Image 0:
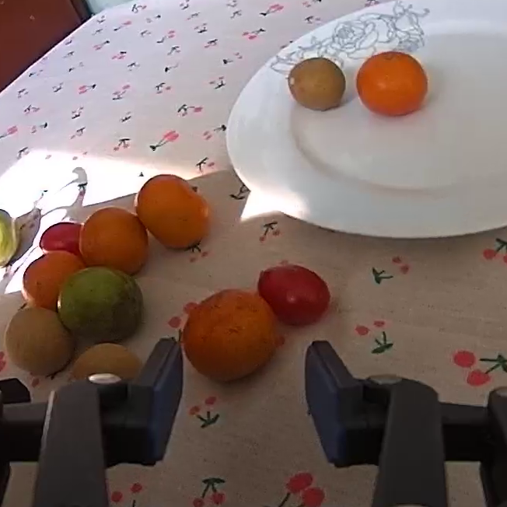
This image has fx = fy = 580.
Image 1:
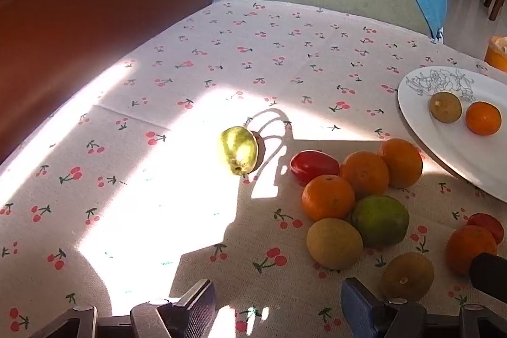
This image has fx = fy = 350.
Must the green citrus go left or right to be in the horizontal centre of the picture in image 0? Right.
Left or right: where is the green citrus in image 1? Right.
